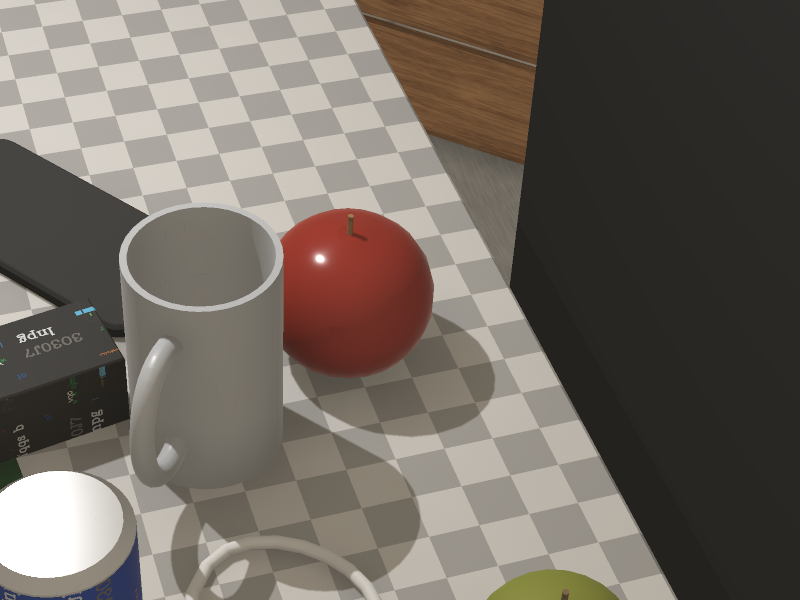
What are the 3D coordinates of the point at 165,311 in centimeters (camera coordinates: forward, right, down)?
(70.9, -9.2, 0.5)

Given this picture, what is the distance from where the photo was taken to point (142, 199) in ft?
3.01

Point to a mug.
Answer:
[203,345]

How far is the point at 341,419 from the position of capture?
2.665 feet

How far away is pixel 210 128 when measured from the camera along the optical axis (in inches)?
37.84

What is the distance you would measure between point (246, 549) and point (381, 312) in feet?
0.39

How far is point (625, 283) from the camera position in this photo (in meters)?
1.21

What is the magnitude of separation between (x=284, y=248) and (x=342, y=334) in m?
0.05

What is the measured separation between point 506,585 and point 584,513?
0.341 ft

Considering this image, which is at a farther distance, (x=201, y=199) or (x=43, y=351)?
(x=201, y=199)

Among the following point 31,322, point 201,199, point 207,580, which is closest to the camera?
point 207,580

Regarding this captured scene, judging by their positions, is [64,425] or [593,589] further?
[64,425]

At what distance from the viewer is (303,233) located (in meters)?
0.80

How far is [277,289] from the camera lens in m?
0.73

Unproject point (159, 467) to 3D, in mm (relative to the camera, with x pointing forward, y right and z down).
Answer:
(732, -97, 68)

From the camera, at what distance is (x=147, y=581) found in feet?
2.43

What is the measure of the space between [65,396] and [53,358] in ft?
0.06

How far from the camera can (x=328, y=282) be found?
2.568ft
